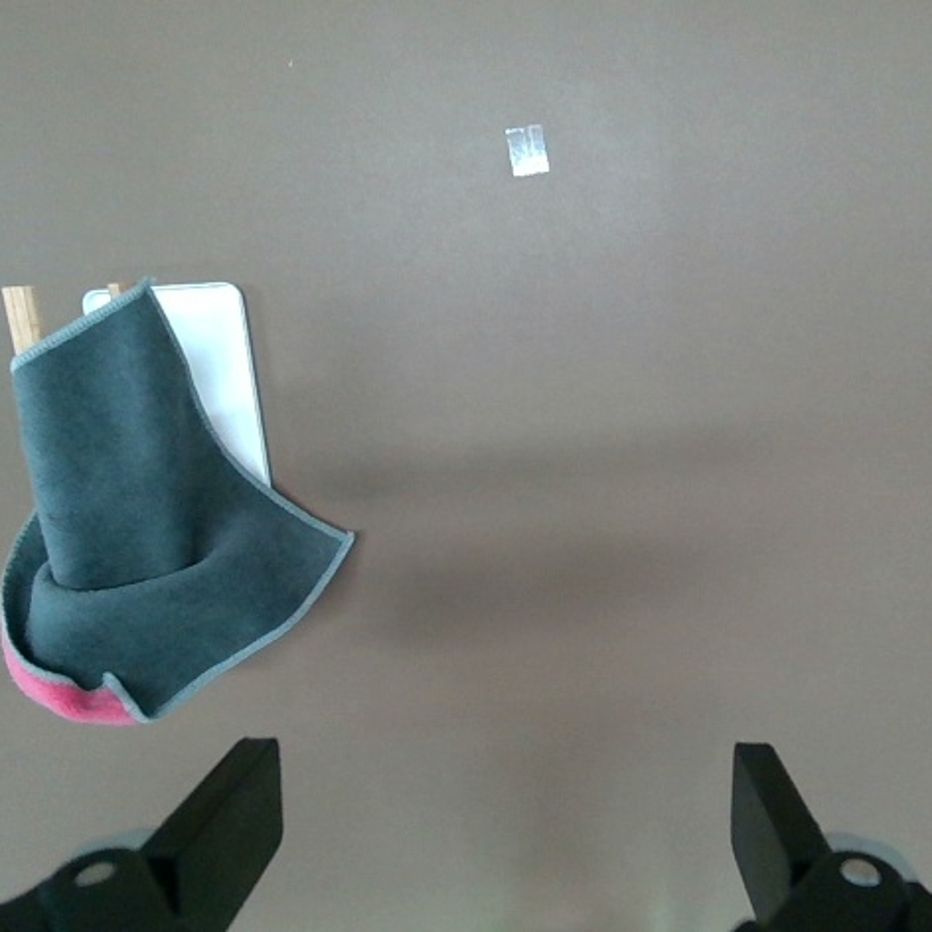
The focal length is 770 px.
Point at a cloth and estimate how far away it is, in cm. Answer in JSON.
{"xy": [160, 565], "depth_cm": 46.0}
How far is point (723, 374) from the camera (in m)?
0.543
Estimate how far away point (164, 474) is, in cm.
45.3
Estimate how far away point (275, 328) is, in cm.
52.7
